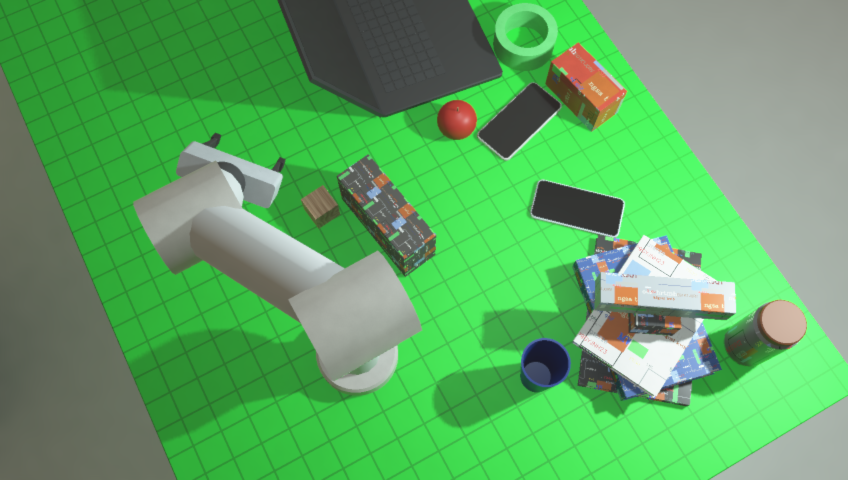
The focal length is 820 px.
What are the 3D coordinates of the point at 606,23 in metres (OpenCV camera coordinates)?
(0.518, -0.614, 2.325)

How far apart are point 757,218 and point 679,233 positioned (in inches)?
35.21

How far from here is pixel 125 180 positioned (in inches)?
54.23

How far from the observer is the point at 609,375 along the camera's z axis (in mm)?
1250

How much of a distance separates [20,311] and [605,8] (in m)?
1.76

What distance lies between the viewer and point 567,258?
1.33m

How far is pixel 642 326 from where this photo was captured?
118.4cm

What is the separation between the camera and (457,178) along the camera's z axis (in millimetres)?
1379

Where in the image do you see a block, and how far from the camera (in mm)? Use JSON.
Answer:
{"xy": [320, 206], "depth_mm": 1315}

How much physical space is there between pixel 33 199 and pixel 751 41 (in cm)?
199.8

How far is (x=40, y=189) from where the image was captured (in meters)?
2.15

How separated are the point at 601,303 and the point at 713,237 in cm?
31.0

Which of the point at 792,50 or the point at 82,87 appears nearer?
the point at 82,87

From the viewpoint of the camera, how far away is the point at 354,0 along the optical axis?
1.49 meters

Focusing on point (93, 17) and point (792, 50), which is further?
point (792, 50)

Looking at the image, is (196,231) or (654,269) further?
(654,269)

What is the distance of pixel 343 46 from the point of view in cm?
140.3

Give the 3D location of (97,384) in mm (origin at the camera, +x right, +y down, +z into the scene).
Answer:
(-785, 348, 1972)
